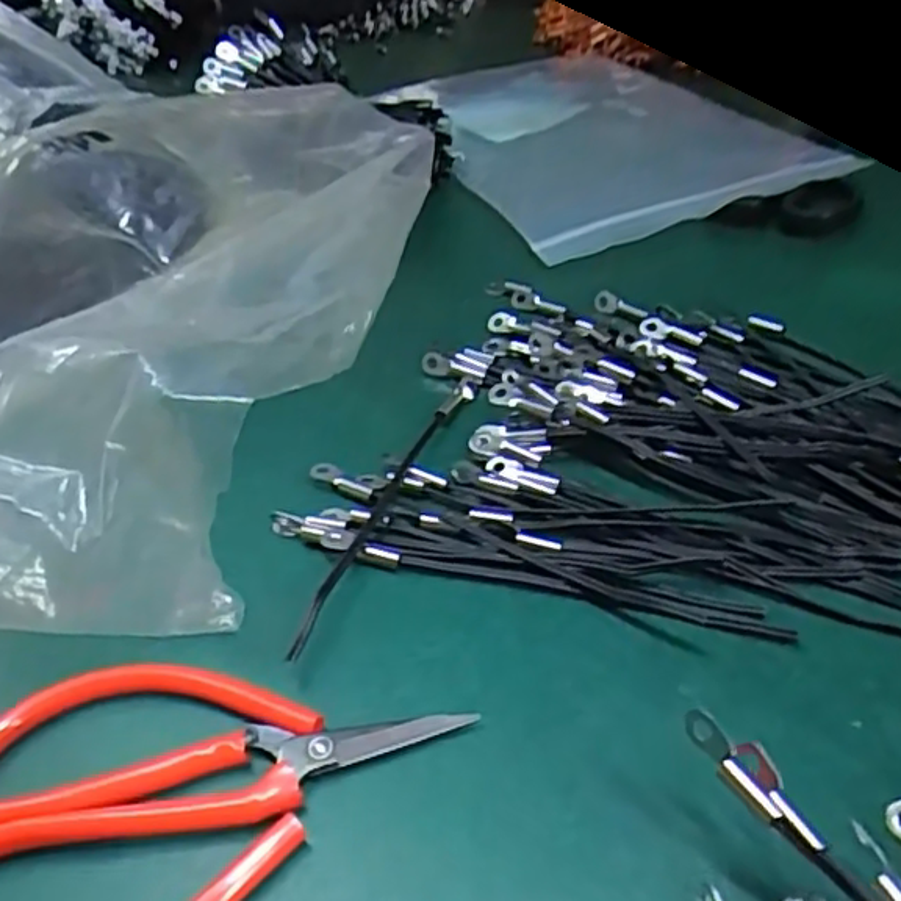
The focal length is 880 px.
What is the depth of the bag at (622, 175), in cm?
45.6
